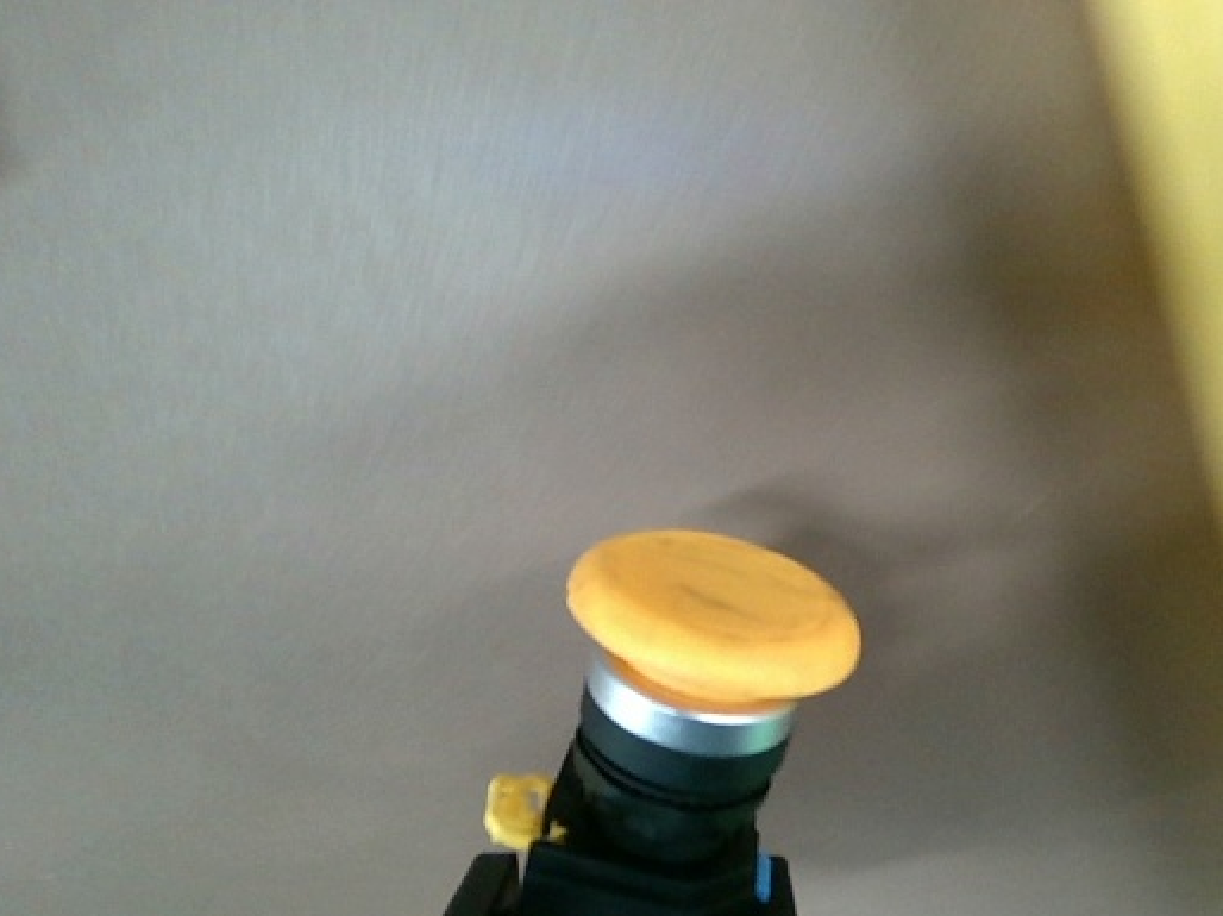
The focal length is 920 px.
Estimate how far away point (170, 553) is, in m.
0.178
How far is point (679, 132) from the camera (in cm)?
14.3
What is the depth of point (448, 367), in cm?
16.0
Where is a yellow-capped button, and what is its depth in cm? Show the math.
Pixel: (719, 619)
Edges: (576, 618), (855, 618)
Span in the image = 855 - 576 = 279 px
Real span: about 3.8 cm
Depth = focal length * real span / span in the image = 920 * 3.8 / 279 = 12.5 cm
